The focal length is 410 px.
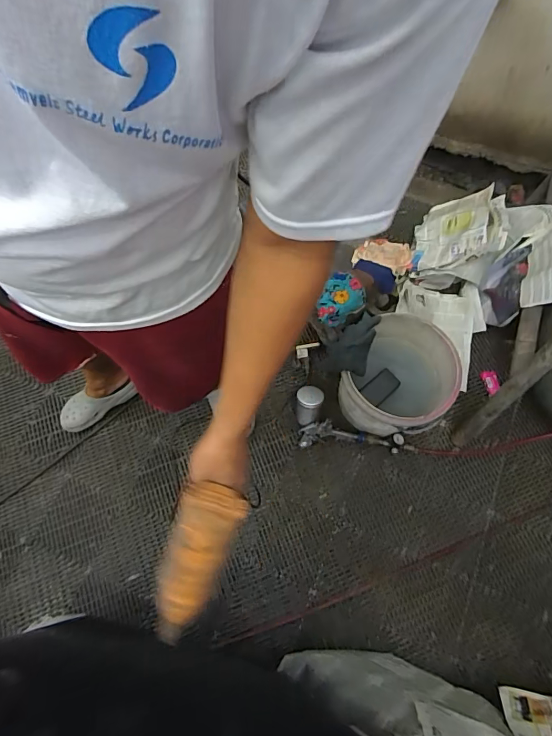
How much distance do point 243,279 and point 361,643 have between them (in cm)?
107.1

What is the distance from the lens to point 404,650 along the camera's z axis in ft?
3.425

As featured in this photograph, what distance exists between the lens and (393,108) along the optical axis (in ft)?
0.735

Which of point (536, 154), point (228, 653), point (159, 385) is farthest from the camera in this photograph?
point (536, 154)

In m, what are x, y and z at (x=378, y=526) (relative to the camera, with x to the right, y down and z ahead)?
(0.296, 0.459, 1.179)

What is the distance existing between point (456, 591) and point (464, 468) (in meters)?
0.340

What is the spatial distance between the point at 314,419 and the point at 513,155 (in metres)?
1.290

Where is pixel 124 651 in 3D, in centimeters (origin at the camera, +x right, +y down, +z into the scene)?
(-38.6, 72.3, 103.9)

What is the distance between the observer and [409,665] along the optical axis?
3.330 ft

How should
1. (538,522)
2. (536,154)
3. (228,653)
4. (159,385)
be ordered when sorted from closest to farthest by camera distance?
(159,385) → (228,653) → (538,522) → (536,154)

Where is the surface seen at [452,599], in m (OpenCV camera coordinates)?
(0.482, 0.631, 1.109)

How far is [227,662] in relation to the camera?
1041 millimetres

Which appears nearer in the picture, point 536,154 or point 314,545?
point 314,545

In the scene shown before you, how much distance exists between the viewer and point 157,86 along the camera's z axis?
0.655ft

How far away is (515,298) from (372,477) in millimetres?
666

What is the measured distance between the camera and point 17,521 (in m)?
1.198

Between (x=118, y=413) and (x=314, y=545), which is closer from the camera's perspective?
(x=314, y=545)

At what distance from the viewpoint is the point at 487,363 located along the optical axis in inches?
51.55

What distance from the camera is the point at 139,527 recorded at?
118.9 cm

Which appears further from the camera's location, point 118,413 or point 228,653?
point 118,413

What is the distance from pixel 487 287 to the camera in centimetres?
133.7

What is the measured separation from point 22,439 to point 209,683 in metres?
0.887

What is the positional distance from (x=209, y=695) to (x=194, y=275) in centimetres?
104.5
